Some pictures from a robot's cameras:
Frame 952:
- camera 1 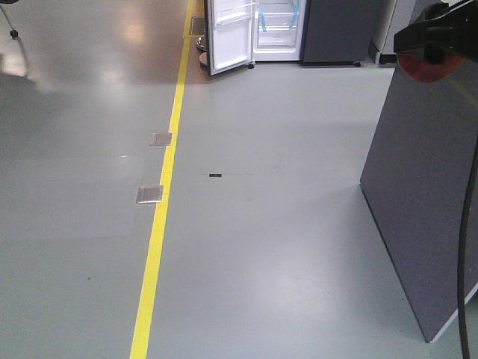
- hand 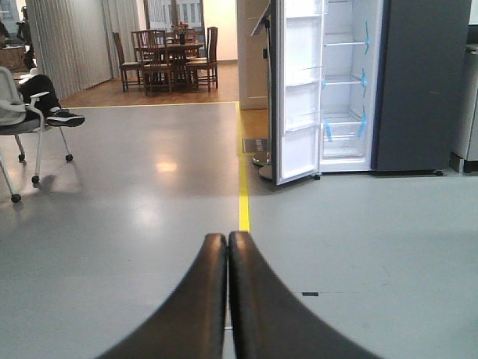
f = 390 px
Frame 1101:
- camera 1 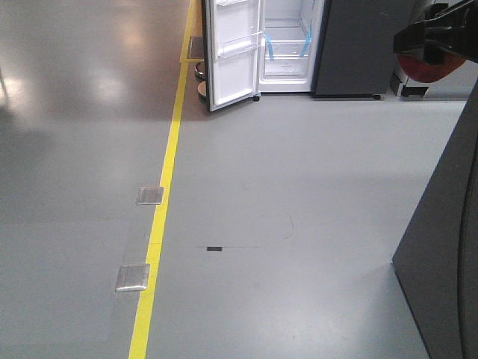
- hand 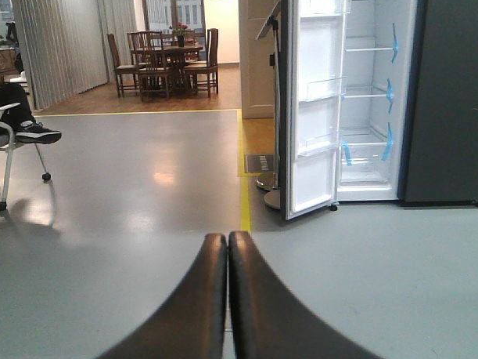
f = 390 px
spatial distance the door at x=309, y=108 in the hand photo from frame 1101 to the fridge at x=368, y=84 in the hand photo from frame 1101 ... 0.82 metres.
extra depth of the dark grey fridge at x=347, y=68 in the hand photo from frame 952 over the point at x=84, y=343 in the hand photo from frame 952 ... 1.54 metres.
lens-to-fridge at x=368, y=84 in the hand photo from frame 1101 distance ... 2.50 metres.
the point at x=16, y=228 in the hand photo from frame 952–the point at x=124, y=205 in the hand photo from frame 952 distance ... 0.60 metres.
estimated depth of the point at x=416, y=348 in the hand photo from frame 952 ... 1.30 metres.
